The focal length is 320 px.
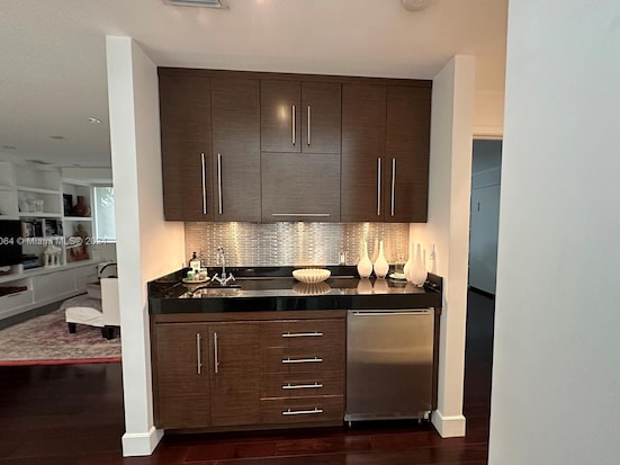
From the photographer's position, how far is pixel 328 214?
240cm

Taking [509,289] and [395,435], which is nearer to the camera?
[509,289]

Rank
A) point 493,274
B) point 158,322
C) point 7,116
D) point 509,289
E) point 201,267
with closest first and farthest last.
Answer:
point 509,289, point 158,322, point 201,267, point 7,116, point 493,274

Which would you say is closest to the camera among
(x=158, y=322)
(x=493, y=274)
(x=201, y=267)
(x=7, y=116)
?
(x=158, y=322)

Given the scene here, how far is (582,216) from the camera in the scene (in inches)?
28.1

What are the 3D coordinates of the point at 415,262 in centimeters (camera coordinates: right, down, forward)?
(81, 23, 237)

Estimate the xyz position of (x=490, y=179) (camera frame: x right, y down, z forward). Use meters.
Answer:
(3.34, -0.97, 5.76)

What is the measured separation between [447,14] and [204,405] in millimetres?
2662

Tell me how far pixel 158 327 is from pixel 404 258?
77.3 inches

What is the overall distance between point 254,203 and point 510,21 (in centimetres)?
178

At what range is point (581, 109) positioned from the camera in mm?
727

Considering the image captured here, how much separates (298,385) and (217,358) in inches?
22.2

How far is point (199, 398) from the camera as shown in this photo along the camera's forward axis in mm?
2071

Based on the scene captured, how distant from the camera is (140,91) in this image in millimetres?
1991

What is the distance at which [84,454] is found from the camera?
1.99 meters

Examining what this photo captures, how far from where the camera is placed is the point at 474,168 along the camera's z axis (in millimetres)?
5967

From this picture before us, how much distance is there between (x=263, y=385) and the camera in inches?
82.5

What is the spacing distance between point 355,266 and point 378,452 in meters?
1.35

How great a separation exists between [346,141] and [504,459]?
2.01m

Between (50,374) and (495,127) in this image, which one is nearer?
(495,127)

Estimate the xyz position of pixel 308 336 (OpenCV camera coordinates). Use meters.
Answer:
(0.00, 0.69, 2.09)

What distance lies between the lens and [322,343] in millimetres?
2108

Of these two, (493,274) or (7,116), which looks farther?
(493,274)
